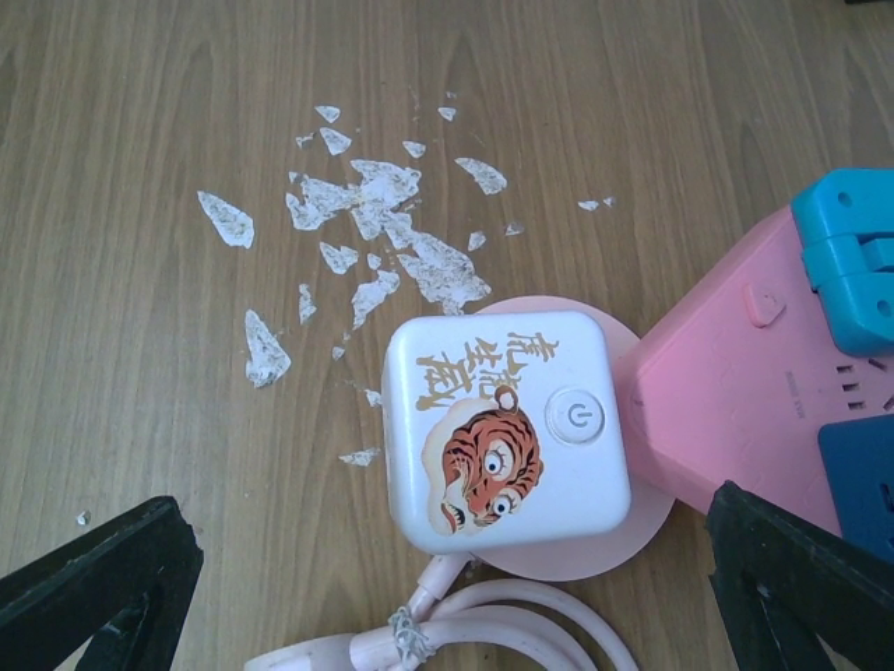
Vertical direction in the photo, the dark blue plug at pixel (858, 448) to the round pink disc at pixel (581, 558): down.
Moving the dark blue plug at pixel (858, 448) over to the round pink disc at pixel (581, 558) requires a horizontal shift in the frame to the left.
